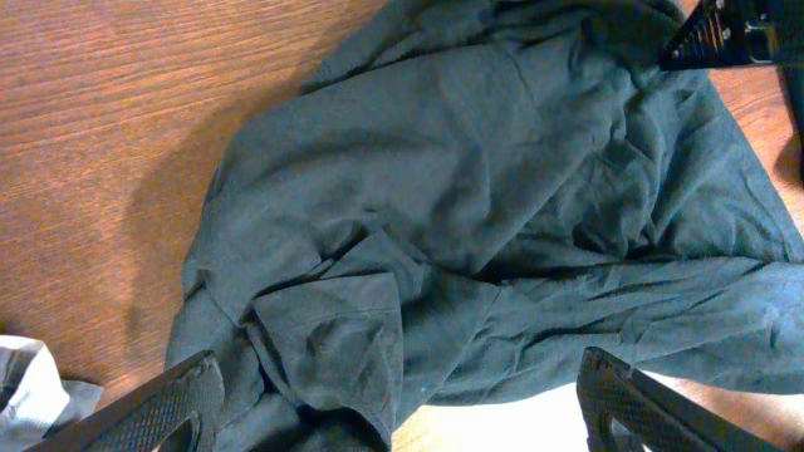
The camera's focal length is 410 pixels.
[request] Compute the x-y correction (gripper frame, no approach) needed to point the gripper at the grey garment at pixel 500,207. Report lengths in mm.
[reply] right: 72 millimeters, then down: 47 millimeters
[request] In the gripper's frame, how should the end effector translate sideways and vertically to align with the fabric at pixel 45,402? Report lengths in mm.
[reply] left: 173 millimeters, then down: 91 millimeters
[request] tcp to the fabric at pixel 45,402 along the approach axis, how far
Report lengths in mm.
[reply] roughly 67 millimeters
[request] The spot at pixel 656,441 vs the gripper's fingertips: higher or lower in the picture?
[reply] lower
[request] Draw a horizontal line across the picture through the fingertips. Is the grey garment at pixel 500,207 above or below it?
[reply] above
